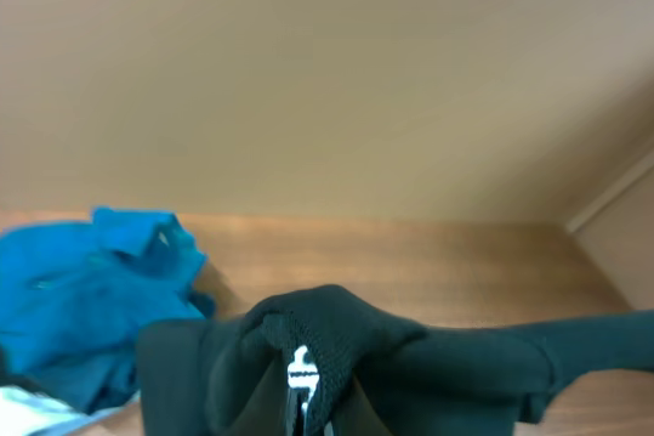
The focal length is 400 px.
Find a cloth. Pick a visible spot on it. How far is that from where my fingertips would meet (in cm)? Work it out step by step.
Where the fingertips would meet: pixel (309, 357), depth ≈ 9.5 cm
Cloth: pixel (90, 278), depth ≈ 48.8 cm
Ahead = object depth − fingertip depth = 48.8 − 9.5 = 39.3 cm
Right of the fingertips ≈ -27.8 cm
Down from the fingertips ≈ 4.1 cm
Distance = √(ahead² + right² + down²) = √(39.3² + (-27.8)² + 4.1²) = 48.3 cm
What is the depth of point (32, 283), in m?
0.475
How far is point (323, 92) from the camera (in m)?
0.658
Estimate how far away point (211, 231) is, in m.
0.806
